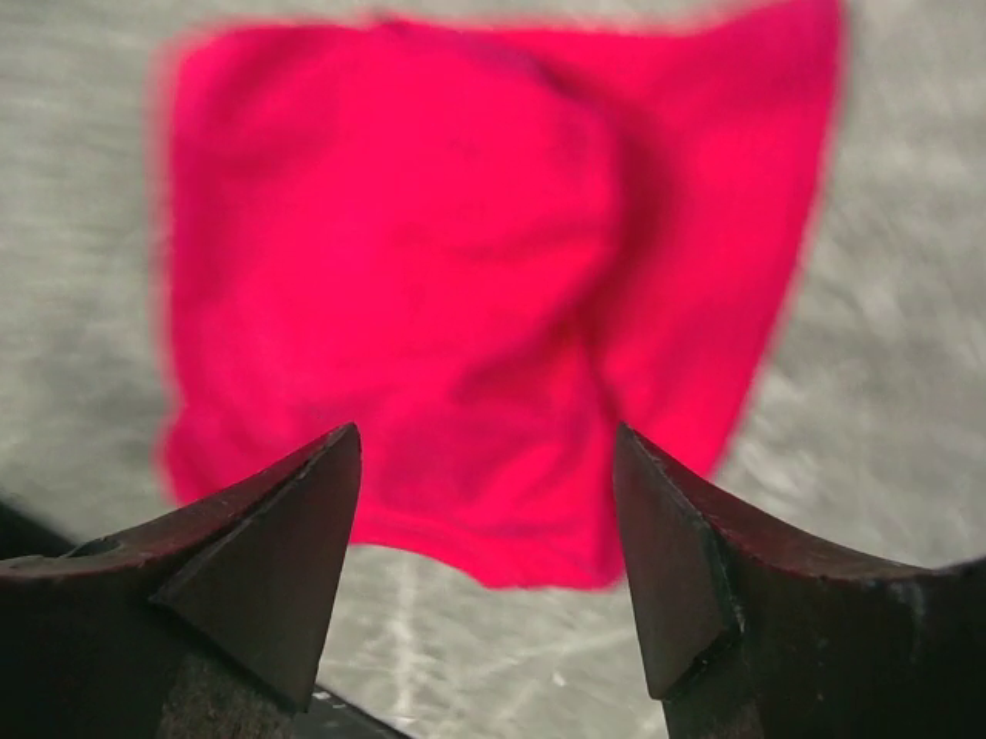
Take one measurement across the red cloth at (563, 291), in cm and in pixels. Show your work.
Actual size ~ 31.5 cm
Edges: (170, 288), (783, 294)
Size in pixels = sqrt((783 - 170)**2 + (294 - 288)**2) = 613 px
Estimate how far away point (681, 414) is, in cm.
27.4
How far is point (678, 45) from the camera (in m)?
0.252
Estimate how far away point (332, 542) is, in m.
0.125
